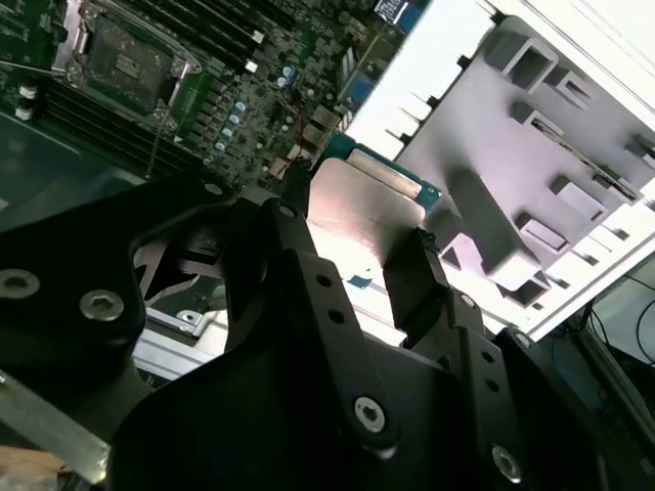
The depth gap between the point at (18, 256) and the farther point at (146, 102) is twenty-eight centimetres.
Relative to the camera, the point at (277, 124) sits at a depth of thirty-five centimetres.
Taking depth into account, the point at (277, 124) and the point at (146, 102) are eleven centimetres apart.
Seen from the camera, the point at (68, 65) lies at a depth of thirty-two centimetres.
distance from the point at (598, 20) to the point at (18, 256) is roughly forty-one centimetres
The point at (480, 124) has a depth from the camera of thirty-six centimetres.
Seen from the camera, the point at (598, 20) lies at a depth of thirty-two centimetres.
